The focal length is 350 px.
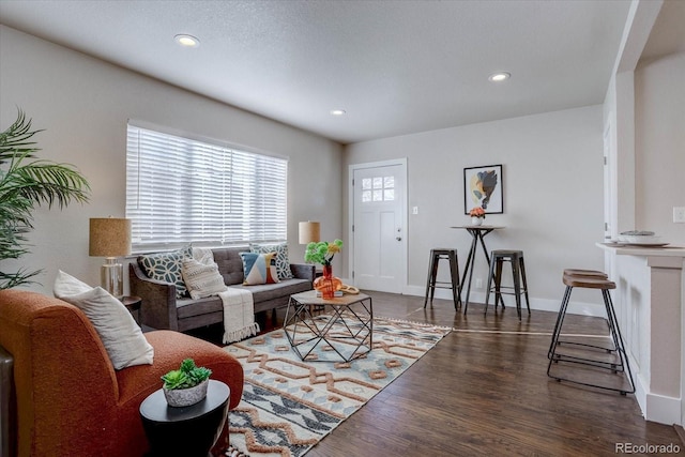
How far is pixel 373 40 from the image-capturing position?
2.72 meters

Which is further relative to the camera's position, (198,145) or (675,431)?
(198,145)

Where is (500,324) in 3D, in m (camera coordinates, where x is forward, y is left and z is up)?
(3.80, -1.70, -1.04)

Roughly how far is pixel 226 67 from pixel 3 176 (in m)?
1.84

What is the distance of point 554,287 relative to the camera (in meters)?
4.43

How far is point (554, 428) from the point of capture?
1.84 meters

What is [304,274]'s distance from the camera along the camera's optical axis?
172 inches

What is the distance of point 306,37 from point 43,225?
248cm

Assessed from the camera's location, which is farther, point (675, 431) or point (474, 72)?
point (474, 72)

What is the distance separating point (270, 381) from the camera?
239cm

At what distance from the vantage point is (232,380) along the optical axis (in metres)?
1.75

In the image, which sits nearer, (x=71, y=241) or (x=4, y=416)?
(x=4, y=416)

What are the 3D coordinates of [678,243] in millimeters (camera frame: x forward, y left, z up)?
(2555, -2435, -109)

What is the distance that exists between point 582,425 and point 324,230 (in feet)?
14.1

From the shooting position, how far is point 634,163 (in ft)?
8.91

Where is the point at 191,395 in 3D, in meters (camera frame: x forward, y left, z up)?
(1.28, 0.55, -0.61)

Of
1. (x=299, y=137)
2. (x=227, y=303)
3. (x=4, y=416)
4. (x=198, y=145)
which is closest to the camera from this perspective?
(x=4, y=416)

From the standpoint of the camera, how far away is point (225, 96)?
3.92 m

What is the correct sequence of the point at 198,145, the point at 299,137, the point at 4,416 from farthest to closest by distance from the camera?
the point at 299,137 > the point at 198,145 > the point at 4,416

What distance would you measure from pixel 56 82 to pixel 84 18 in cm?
67

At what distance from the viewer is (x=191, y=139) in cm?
383

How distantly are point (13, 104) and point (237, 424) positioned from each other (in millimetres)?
2799

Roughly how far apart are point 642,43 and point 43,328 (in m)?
3.64
